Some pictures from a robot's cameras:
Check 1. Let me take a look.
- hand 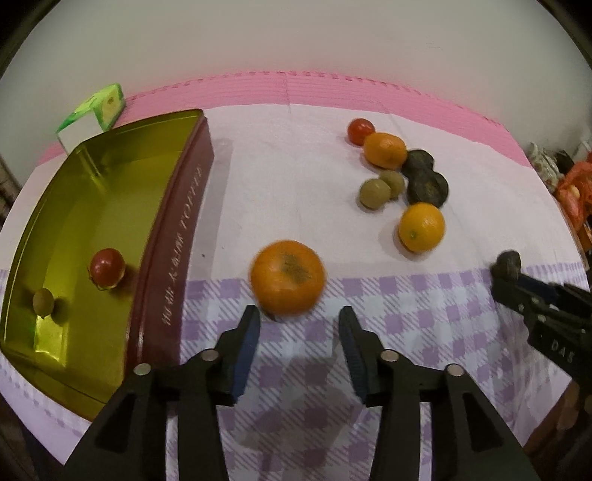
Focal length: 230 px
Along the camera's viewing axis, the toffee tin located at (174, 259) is 12.0 centimetres out.
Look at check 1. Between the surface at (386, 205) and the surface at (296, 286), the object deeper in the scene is the surface at (386, 205).
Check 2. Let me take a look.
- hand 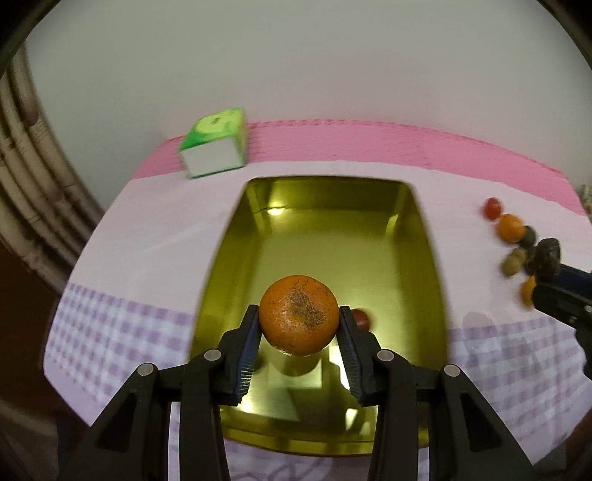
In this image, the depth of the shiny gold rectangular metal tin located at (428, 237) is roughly 17.1 centimetres.
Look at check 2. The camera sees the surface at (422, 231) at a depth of 18.3 centimetres.
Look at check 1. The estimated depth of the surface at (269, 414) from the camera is 9.7 centimetres.
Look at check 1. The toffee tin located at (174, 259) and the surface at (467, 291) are 21.0 centimetres apart.
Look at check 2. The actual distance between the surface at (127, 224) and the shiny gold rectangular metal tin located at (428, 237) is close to 40.6 centimetres.
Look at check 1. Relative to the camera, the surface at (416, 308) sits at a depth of 13.5 centimetres.
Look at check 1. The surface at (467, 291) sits 14.2 centimetres from the camera.
